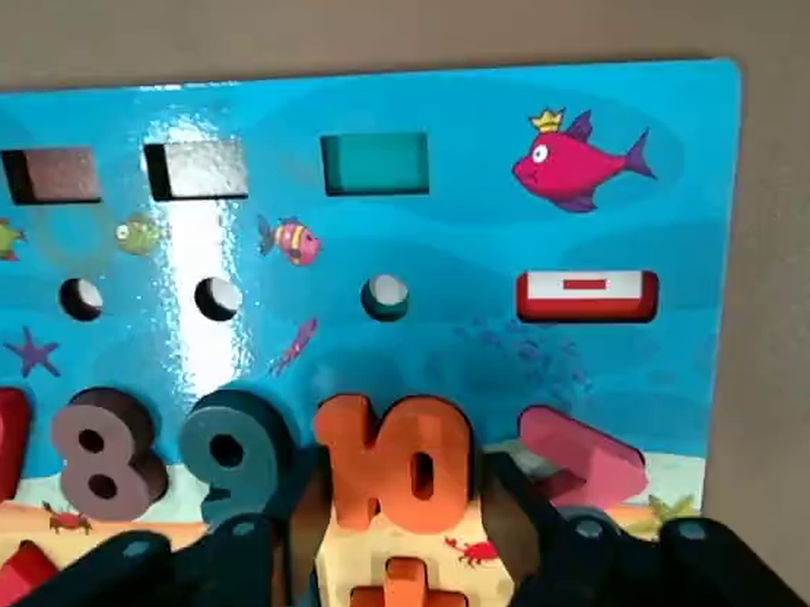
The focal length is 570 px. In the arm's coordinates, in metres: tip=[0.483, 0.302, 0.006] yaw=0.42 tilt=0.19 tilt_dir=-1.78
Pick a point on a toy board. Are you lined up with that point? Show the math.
Toy board: pixel (496, 241)
Spot straight below the gripper: (411, 467)
Offset right in the picture ≈ 0.022 m
Offset up in the picture ≈ 0.065 m
Picture right, in the arm's axes = (cos(yaw), sin(yaw)) = (cos(0.42), sin(0.42)) = (0.913, 0.408)
Picture up, in the arm's axes = (-sin(yaw), cos(yaw)) = (-0.408, 0.913)
Move = offset right × picture right + offset up × picture up = 0.022 × (0.913, 0.408) + 0.065 × (-0.408, 0.913) = (-0.006, 0.068) m
New position = tip + move = (0.483, 0.302) + (-0.006, 0.068) = (0.477, 0.370) m
Distance to move = √((-0.006)² + 0.068²) = 0.068 m
Lined up (within 0.02 m)? 0.068 ≥ 0.02, so no
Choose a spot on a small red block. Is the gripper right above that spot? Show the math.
Small red block: pixel (0, 409)
Spot straight below the gripper: (411, 467)
Offset right in the picture ≈ -0.113 m
Offset up in the picture ≈ 0.016 m
Picture right, in the arm's axes = (cos(yaw), sin(yaw)) = (cos(0.42), sin(0.42)) = (0.913, 0.408)
Picture up, in the arm's axes = (-sin(yaw), cos(yaw)) = (-0.408, 0.913)
Move = offset right × picture right + offset up × picture up = -0.113 × (0.913, 0.408) + 0.016 × (-0.408, 0.913) = (-0.110, -0.031) m
New position = tip + move = (0.483, 0.302) + (-0.110, -0.031) = (0.373, 0.271) m
Distance to move = √((-0.110)² + (-0.031)²) = 0.114 m
Lined up (within 0.02 m)? 0.114 ≥ 0.02, so no
